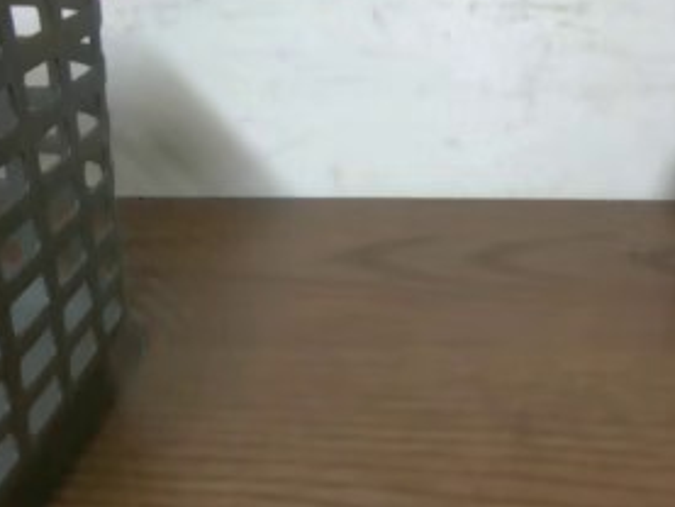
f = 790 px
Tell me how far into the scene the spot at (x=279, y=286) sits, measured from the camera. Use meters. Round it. It's roughly 0.51m from the lens.
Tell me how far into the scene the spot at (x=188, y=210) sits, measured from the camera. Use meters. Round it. It's roughly 0.62m from the lens.
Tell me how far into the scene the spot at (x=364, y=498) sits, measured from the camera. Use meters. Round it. It's roughly 0.34m from the lens.
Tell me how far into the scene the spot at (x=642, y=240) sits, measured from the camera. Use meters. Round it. It's roughly 0.54m from the lens.
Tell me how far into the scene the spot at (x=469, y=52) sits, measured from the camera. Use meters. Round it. It's roughly 0.57m from the lens.
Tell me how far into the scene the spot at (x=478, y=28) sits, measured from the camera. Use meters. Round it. It's roughly 0.56m from the lens.
